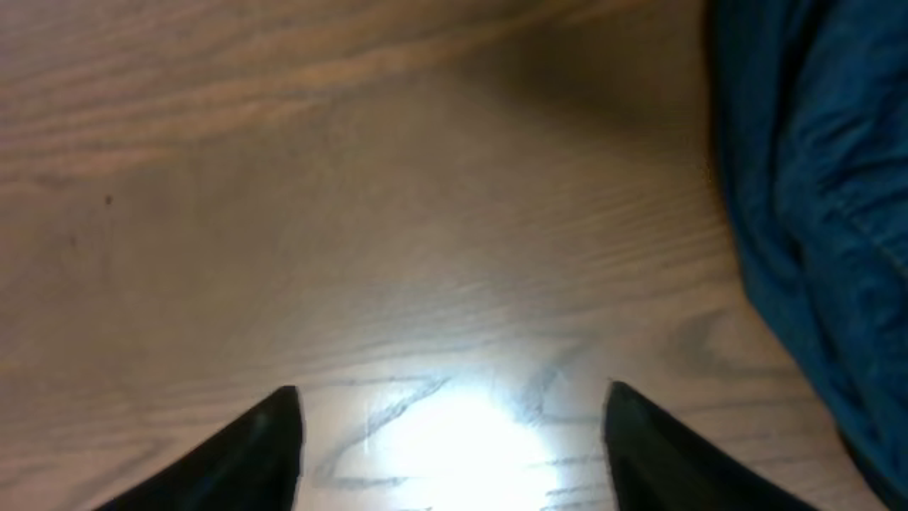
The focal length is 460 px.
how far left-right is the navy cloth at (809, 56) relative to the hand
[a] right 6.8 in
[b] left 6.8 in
a
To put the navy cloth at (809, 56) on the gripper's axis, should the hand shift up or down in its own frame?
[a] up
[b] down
a
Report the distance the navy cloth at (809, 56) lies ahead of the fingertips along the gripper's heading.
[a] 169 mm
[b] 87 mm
a
